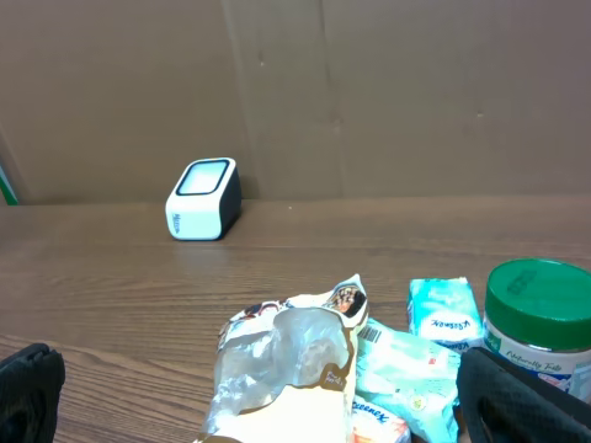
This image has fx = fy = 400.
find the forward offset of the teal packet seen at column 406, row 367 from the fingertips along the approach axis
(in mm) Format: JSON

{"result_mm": 148}

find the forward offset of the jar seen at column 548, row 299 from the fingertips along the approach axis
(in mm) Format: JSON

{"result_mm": 129}

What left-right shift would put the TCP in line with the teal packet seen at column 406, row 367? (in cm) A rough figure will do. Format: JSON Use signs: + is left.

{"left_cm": -10}

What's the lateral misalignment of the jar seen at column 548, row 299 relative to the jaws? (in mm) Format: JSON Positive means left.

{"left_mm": -171}

